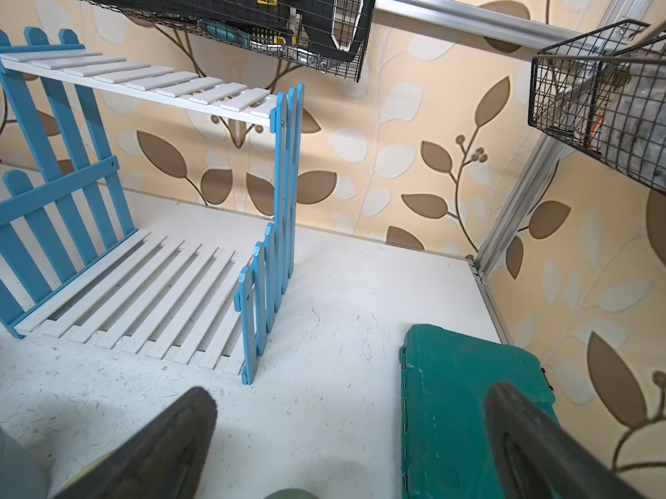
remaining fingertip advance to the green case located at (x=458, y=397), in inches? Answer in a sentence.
The fingertips would come level with the green case located at (x=458, y=397) after a forward move of 6.2 inches.

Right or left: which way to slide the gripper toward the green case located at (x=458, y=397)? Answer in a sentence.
Compared with the jaws, the green case located at (x=458, y=397) is off to the right.

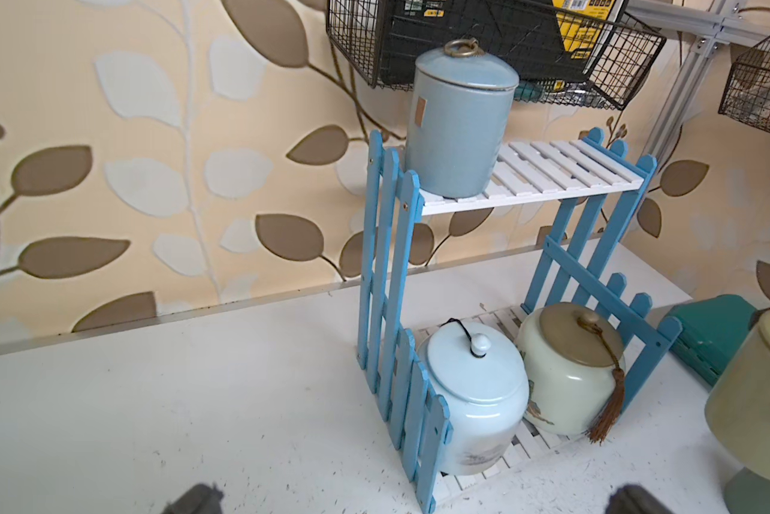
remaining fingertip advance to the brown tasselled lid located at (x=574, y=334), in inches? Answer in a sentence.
The fingertips would come level with the brown tasselled lid located at (x=574, y=334) after a forward move of 12.4 inches.

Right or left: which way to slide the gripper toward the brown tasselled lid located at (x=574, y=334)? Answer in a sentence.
Compared with the jaws, the brown tasselled lid located at (x=574, y=334) is off to the right.

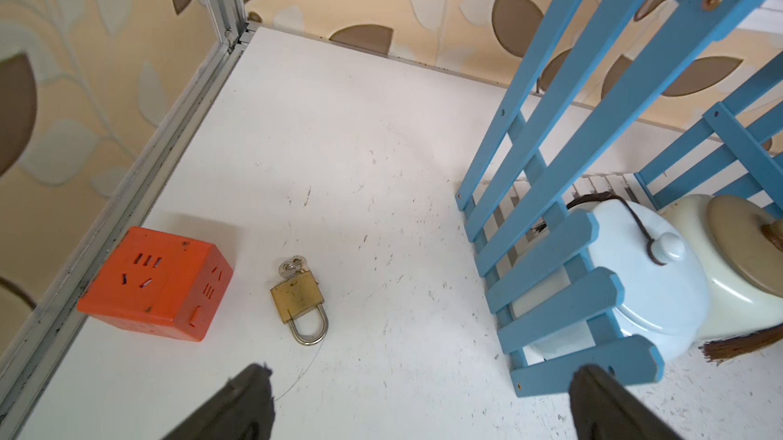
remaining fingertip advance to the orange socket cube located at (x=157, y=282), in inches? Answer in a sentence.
The fingertips would come level with the orange socket cube located at (x=157, y=282) after a forward move of 4.2 inches.

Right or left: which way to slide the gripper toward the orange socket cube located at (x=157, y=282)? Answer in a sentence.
Compared with the jaws, the orange socket cube located at (x=157, y=282) is off to the left.

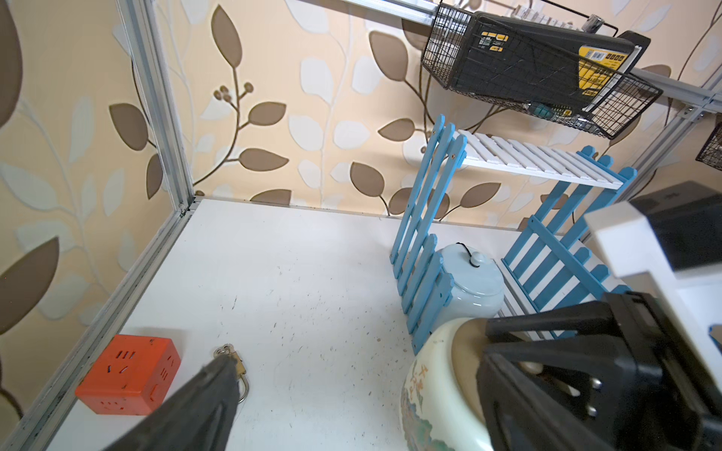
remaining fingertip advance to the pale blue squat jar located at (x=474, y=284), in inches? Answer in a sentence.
The fingertips would come level with the pale blue squat jar located at (x=474, y=284) after a forward move of 8.8 inches.

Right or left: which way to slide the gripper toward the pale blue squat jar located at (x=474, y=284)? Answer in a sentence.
Compared with the jaws, the pale blue squat jar located at (x=474, y=284) is off to the right.

